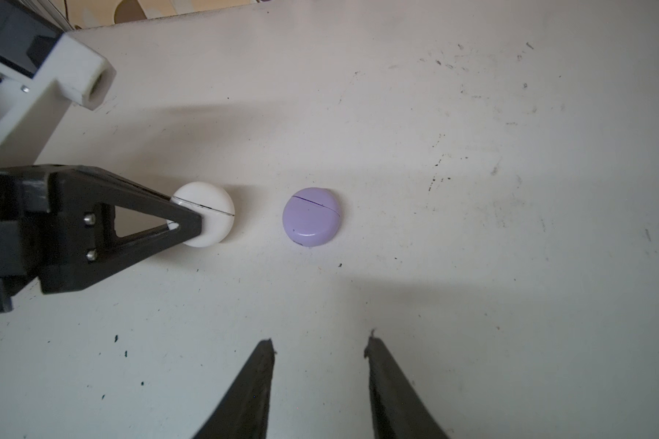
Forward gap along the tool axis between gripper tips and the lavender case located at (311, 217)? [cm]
Approx. 11.4 cm

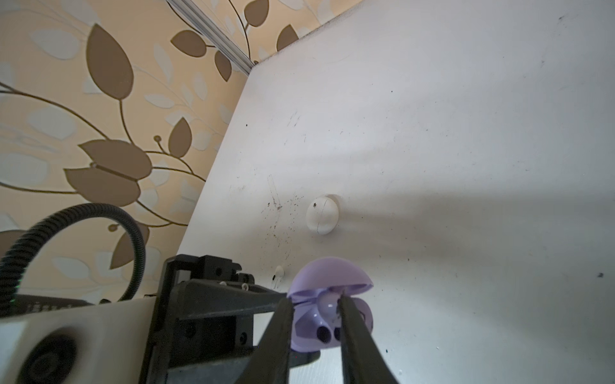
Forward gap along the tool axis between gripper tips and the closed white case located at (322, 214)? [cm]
Approx. 17.9 cm

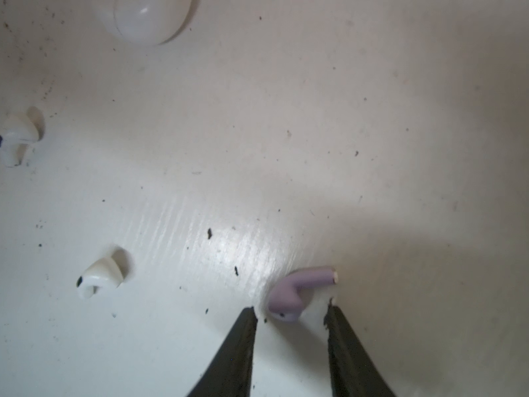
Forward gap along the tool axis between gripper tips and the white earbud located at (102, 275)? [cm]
Approx. 1.9 cm

